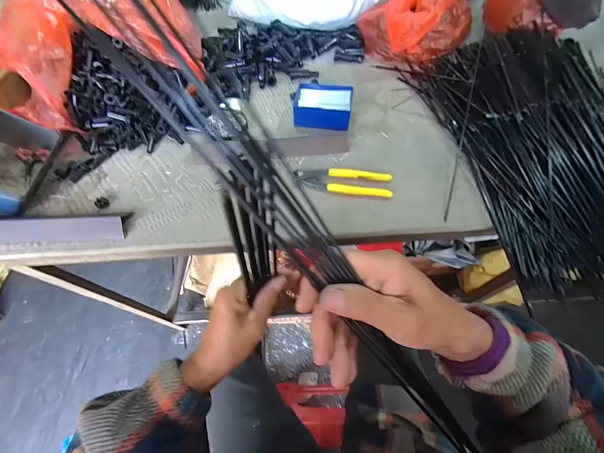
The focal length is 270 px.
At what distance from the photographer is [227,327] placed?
9.93 inches

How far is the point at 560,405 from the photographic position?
8.24 inches

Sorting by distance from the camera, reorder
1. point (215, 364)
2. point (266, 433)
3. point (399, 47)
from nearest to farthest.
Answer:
point (215, 364) → point (266, 433) → point (399, 47)

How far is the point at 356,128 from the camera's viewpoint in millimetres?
534

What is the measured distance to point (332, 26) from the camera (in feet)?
2.297

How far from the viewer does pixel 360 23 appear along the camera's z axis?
67.4cm

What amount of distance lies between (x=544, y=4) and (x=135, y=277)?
1629 millimetres

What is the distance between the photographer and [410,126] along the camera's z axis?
536mm

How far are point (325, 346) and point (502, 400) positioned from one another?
169mm

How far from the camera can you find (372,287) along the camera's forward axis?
175 millimetres

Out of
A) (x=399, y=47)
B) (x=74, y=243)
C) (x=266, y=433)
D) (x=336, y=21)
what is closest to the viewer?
(x=74, y=243)

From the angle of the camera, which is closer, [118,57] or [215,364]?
[215,364]

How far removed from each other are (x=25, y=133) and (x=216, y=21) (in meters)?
0.606

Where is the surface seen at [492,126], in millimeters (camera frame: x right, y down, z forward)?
(348, -182, 489)

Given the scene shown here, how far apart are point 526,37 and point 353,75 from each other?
358 mm

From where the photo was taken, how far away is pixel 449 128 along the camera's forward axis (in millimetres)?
515

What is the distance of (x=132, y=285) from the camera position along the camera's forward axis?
1.221 metres

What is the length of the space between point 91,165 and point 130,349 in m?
0.957

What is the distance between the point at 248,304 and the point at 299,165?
28.8 cm

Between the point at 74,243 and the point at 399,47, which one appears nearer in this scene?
the point at 74,243

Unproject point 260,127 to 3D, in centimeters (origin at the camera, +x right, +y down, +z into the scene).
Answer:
(-8.3, -19.8, 53.5)

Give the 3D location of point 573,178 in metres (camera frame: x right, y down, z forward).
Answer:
(0.404, -0.072, 0.397)

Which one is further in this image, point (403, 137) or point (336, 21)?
point (336, 21)
